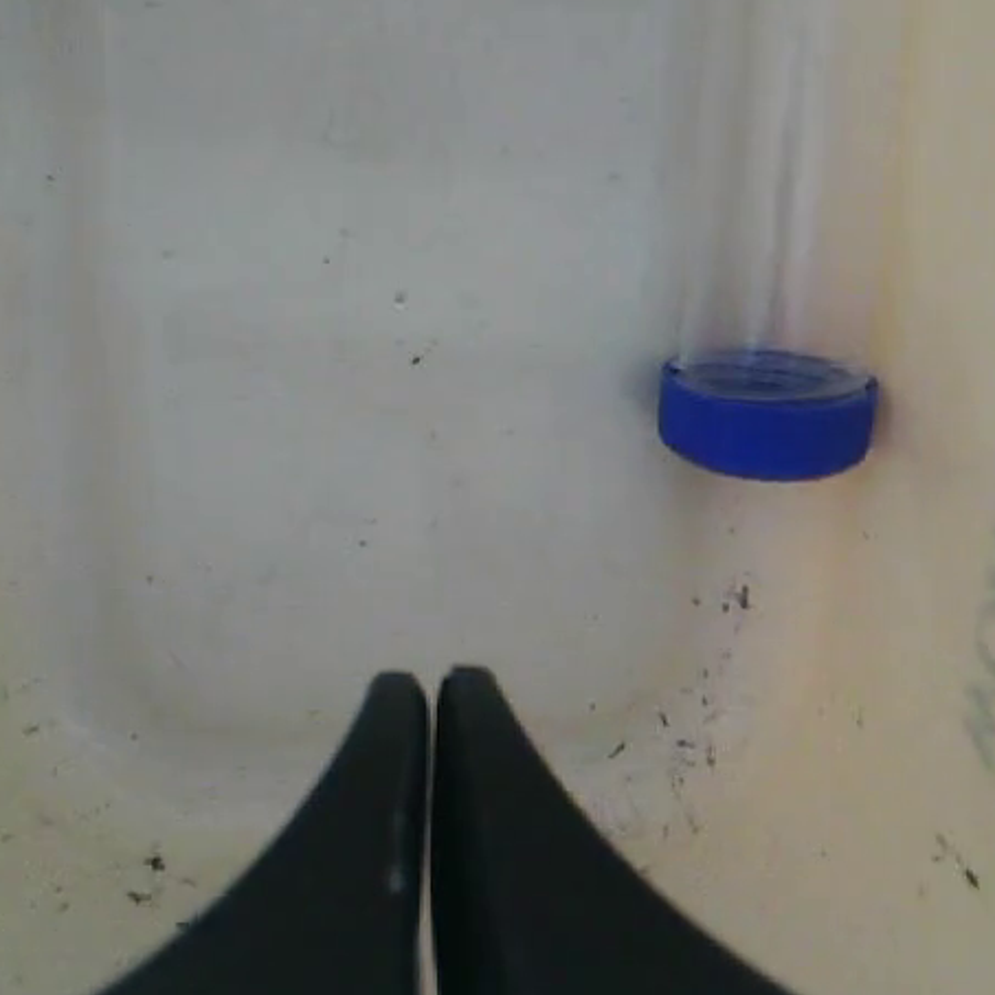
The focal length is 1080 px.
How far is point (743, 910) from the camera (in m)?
0.205
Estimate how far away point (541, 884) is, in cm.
7.6
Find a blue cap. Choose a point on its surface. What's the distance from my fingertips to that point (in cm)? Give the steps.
Where the fingertips would meet: at (435, 751), depth ≈ 12.0 cm
Blue cap: at (743, 411), depth ≈ 17.0 cm
Ahead = object depth - fingertip depth = 17.0 - 12.0 = 5.0 cm
Right of the fingertips ≈ 4.8 cm
Down from the fingertips ≈ -4.0 cm
Distance = √(ahead² + right² + down²) = √(5.0² + 4.8² + (-4.0)²) = 8.0 cm
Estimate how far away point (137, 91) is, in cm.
17.9
